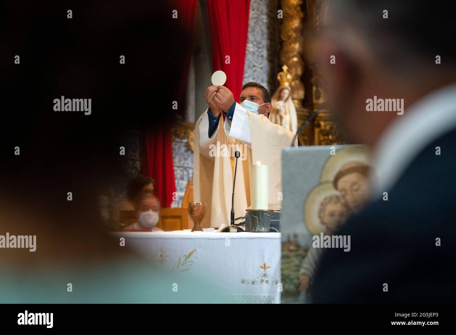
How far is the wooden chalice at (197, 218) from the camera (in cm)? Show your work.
Edge pixels: (196, 202), (196, 231)
Physical size parallel to the image plane ≈ 11.9 cm
Size in pixels = 231 - 202 = 29 px
Focal length ≈ 1060 px
Depth = focal length × physical size / size in pixels = 1060 × 11.9 / 29 = 435.0 cm
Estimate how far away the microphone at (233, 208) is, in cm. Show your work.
Edge pixels: (235, 150), (233, 229)
Physical size parallel to the image plane ≈ 33.2 cm
Size in pixels = √((235 - 233)² + (229 - 150)²) = 79 px
Depth = focal length × physical size / size in pixels = 1060 × 33.2 / 79 = 445.5 cm
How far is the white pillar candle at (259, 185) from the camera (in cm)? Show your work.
Edge pixels: (259, 162), (259, 210)
Physical size parallel to the image plane ≈ 18.7 cm
Size in pixels = 210 - 162 = 48 px
Depth = focal length × physical size / size in pixels = 1060 × 18.7 / 48 = 413.0 cm
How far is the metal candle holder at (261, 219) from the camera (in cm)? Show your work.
Edge pixels: (246, 219), (271, 219)
Physical size parallel to the image plane ≈ 9.6 cm
Size in pixels = 271 - 246 = 25 px
Depth = focal length × physical size / size in pixels = 1060 × 9.6 / 25 = 407.0 cm
